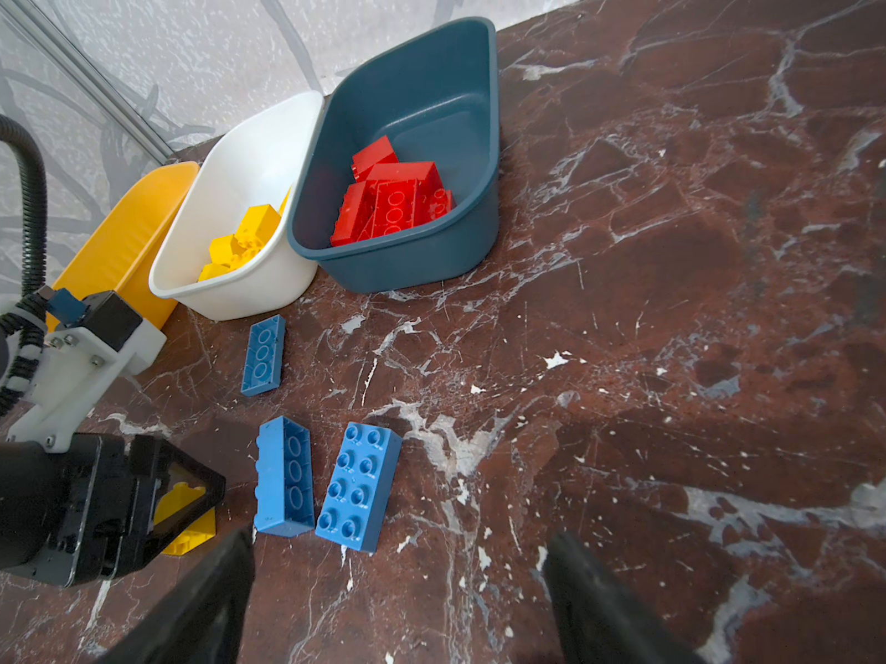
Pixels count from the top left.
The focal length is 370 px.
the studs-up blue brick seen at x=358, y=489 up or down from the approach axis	Down.
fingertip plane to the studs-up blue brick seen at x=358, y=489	9.1 cm.
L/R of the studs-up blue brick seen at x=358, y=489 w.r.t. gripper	Left.
